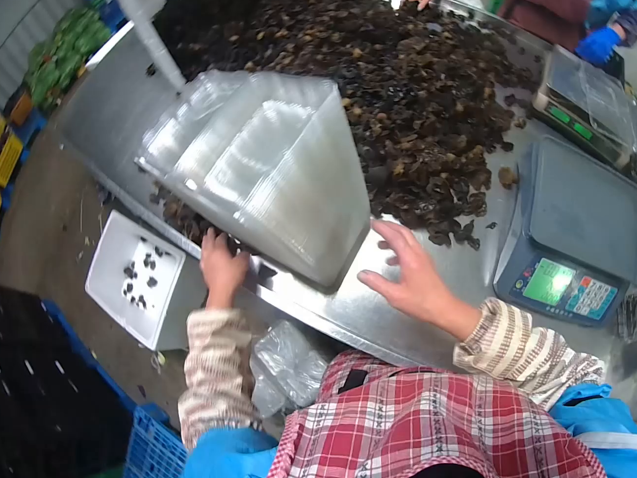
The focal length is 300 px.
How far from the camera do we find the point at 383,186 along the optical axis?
1.801 feet

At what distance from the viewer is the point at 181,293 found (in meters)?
1.123

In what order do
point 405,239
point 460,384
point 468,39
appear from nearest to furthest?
point 460,384, point 405,239, point 468,39

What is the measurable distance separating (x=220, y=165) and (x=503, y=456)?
422 millimetres

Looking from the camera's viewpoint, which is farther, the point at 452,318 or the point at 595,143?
the point at 595,143

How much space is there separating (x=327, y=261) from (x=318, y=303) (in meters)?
0.133

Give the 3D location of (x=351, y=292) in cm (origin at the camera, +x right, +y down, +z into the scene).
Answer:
(6.3, 10.5, 58.5)

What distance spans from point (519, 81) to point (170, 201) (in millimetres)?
990

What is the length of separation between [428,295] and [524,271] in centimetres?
28.4

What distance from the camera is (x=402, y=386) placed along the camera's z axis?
0.282 metres

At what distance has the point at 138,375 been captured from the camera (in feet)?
4.384

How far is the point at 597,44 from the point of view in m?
0.395

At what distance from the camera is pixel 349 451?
197 mm

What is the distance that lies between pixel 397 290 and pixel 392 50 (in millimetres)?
609

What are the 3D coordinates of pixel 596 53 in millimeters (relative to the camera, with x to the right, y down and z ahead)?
(702, -493, 413)

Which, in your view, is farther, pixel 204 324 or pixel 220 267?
pixel 220 267

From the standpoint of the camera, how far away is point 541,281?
1.498 feet

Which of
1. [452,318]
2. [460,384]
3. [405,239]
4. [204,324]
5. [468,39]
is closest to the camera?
[460,384]

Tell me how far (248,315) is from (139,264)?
681 millimetres

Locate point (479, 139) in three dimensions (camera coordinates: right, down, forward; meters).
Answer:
(0.361, -0.228, 0.588)

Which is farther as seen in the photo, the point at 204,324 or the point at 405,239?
the point at 204,324

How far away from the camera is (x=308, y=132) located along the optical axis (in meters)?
0.287

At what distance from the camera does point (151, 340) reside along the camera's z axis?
3.557ft
